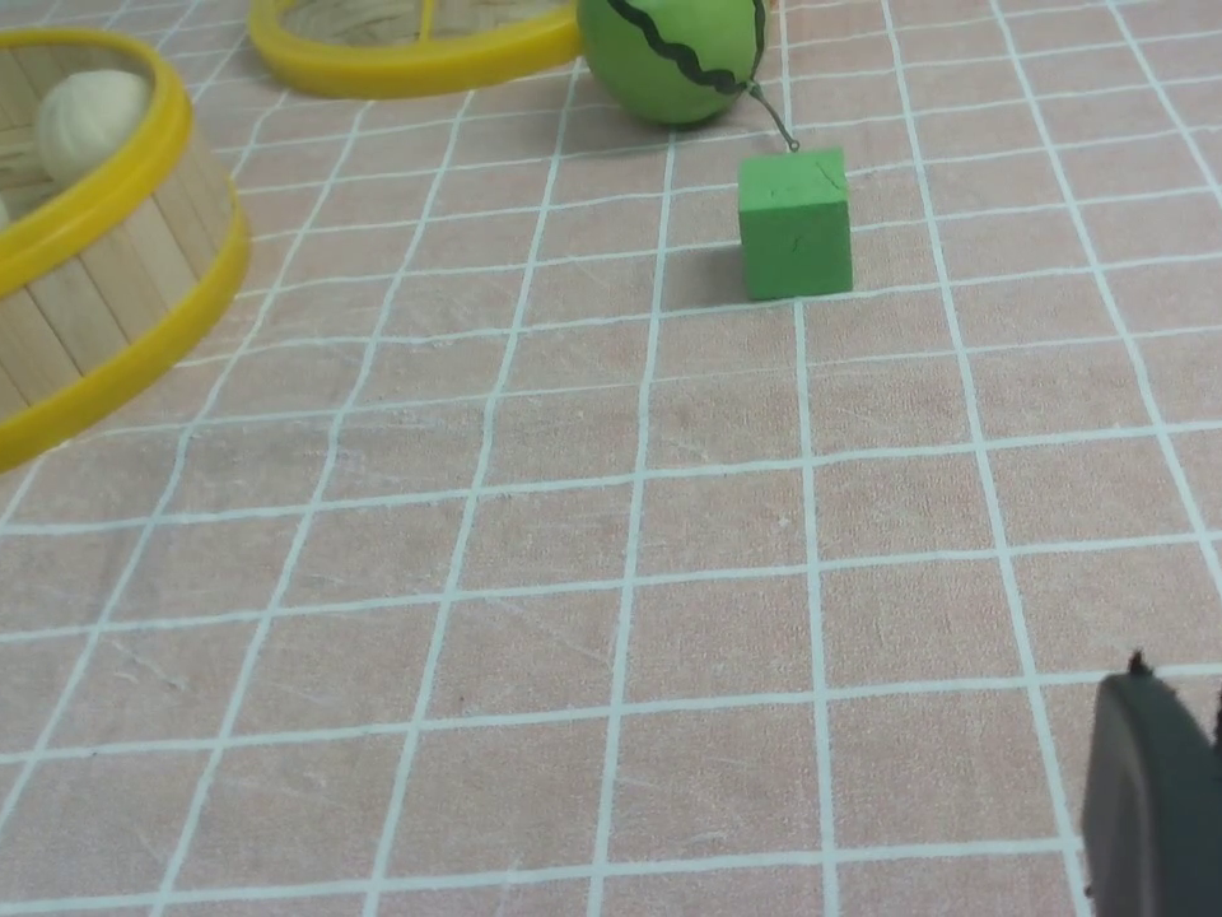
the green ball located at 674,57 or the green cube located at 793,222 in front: The green cube
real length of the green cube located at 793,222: 5 centimetres
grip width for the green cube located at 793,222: 4 centimetres
